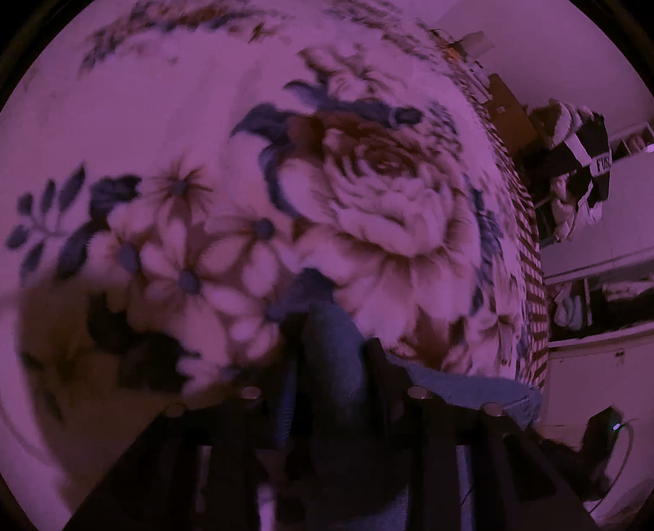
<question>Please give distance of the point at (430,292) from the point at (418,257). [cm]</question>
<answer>roughly 3.0 centimeters</answer>
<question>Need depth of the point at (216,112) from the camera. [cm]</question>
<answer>14.0 centimeters from the camera.</answer>
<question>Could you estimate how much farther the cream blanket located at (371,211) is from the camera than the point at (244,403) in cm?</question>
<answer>11.4 centimeters.</answer>
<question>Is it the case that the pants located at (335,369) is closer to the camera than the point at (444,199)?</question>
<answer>yes</answer>
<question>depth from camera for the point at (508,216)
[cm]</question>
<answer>The depth is 34.1 centimeters.</answer>
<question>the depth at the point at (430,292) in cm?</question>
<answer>The depth is 19.2 centimeters.</answer>
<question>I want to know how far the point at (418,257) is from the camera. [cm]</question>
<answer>Roughly 19.4 centimeters.</answer>
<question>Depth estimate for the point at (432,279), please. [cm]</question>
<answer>That's 19.6 centimeters.</answer>
